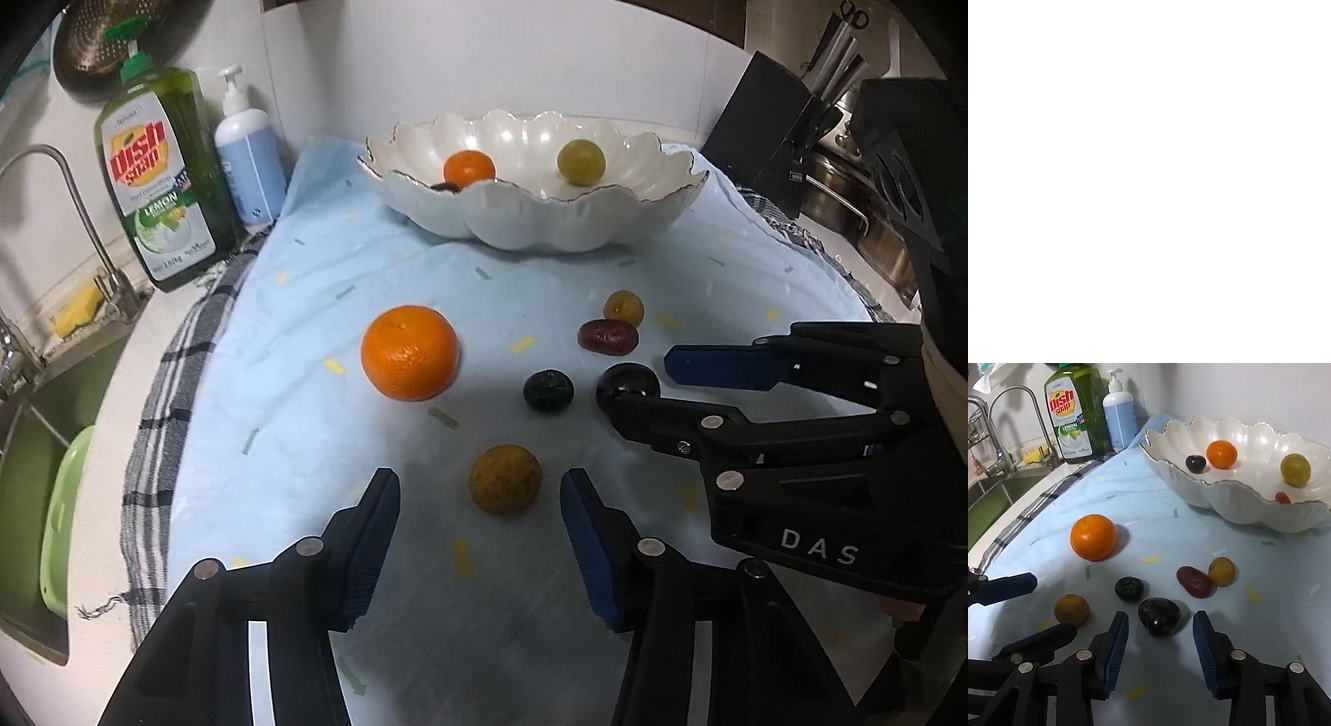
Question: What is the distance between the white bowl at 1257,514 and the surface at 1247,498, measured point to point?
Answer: 2.3 cm

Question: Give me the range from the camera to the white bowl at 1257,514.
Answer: 14.5 cm

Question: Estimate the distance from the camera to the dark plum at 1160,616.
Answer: 12.2 cm

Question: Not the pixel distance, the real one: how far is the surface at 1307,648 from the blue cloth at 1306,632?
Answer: 1.3 cm

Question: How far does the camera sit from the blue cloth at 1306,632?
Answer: 10.8 cm

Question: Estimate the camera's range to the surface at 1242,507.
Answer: 14.4 cm

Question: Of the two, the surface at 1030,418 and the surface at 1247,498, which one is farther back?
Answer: the surface at 1030,418

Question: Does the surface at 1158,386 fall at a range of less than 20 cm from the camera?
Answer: no

